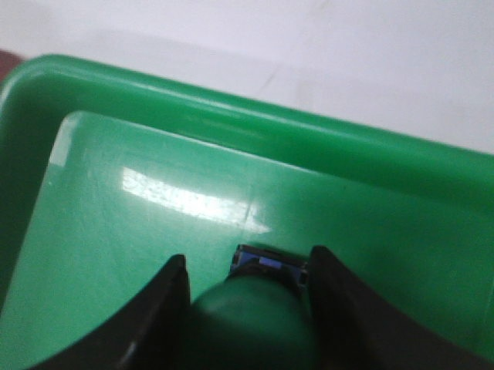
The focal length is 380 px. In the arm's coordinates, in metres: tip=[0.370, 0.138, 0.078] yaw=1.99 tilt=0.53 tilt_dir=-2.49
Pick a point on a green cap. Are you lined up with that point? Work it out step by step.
Green cap: at (255, 324)
Going straight down, the gripper lands at: (254, 280)
Offset right in the image: about 0.003 m
Offset up in the image: about -0.008 m
Image right, in the arm's axes = (cos(yaw), sin(yaw)) = (cos(1.99), sin(1.99)) = (-0.407, 0.913)
Image up, in the arm's axes = (-sin(yaw), cos(yaw)) = (-0.913, -0.407)
Move = offset right * image right + offset up * image up = 0.003 * (-0.407, 0.913) + (-0.008) * (-0.913, -0.407) = (0.006, 0.006) m
New position = tip + move = (0.370, 0.138) + (0.006, 0.006) = (0.376, 0.144) m
Length of the move = sqrt(0.006^2 + 0.006^2) = 0.008 m
Lined up (within 0.02 m)? 0.008 < 0.02, so yes
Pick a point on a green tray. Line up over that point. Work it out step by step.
Green tray: at (140, 209)
Going straight down, the gripper lands at: (254, 280)
Offset right in the image: about -0.063 m
Offset up in the image: about 0.027 m
Image right, in the arm's axes = (cos(yaw), sin(yaw)) = (cos(1.99), sin(1.99)) = (-0.407, 0.913)
Image up, in the arm's axes = (-sin(yaw), cos(yaw)) = (-0.913, -0.407)
Move = offset right * image right + offset up * image up = -0.063 * (-0.407, 0.913) + 0.027 * (-0.913, -0.407) = (0.001, -0.069) m
New position = tip + move = (0.370, 0.138) + (0.001, -0.069) = (0.371, 0.069) m
Length of the move = sqrt(0.001^2 + (-0.069)^2) = 0.069 m
Lined up before moving (within 0.02 m)? 0.069 >= 0.02, so no
